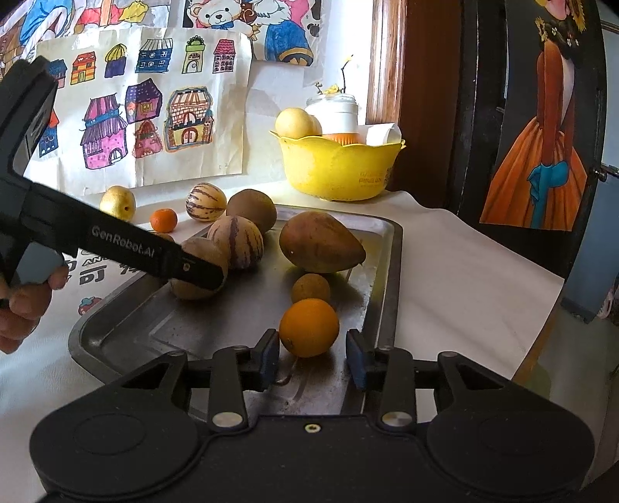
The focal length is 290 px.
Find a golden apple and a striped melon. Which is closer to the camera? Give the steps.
Golden apple: pixel (117, 203), depth ≈ 30.0 cm
Striped melon: pixel (237, 236), depth ≈ 23.3 cm
Comparison: 23.3 < 30.0
Answer: striped melon
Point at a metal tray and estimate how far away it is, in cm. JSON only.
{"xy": [140, 322], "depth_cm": 18.1}
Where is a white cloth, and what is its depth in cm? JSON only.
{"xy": [471, 297], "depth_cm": 23.1}
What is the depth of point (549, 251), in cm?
81.2
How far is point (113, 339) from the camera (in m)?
0.161
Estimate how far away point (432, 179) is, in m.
0.589
